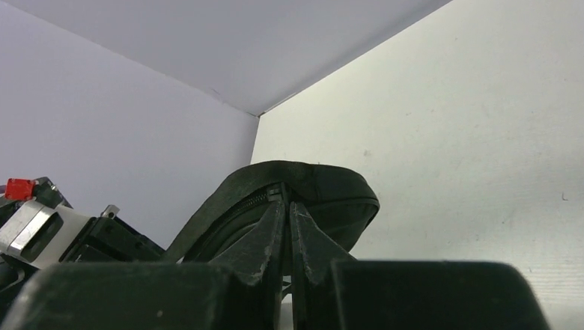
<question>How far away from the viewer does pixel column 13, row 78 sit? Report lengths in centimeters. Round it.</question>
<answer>Roughly 72 cm.</answer>
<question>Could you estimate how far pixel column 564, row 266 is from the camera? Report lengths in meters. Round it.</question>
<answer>Roughly 0.32 m.</answer>
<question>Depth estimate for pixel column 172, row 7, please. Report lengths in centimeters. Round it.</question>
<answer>Roughly 70 cm.</answer>
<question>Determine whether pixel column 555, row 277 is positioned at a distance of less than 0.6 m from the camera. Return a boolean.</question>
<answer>True</answer>
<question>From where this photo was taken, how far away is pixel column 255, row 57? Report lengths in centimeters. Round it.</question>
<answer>Roughly 81 cm.</answer>
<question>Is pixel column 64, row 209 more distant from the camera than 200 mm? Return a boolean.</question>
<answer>True</answer>
